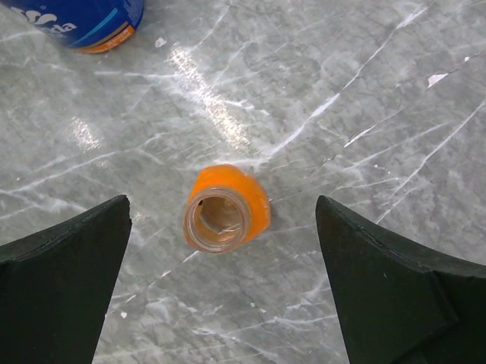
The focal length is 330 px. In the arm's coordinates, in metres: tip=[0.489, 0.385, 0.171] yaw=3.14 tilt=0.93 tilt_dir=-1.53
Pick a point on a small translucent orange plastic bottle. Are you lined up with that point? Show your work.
Small translucent orange plastic bottle: at (216, 215)
Going straight down, the gripper lands at: (229, 199)
Gap right in the image ≈ -0.019 m
Gap up in the image ≈ -0.021 m
Image right, in the arm's axes = (cos(yaw), sin(yaw)) = (cos(3.14), sin(3.14)) = (-1.000, 0.002)
Image up, in the arm's axes = (-sin(yaw), cos(yaw)) = (-0.002, -1.000)
Move = gap right × image right + gap up × image up = -0.019 × (-1.000, 0.002) + (-0.021) × (-0.002, -1.000) = (0.019, 0.021) m
New position = tip + move = (0.489, 0.385) + (0.019, 0.021) = (0.508, 0.406) m
Length of the move = √(0.019² + 0.021²) = 0.028 m
Lined up (within 0.02 m)? 0.028 ≥ 0.02, so no
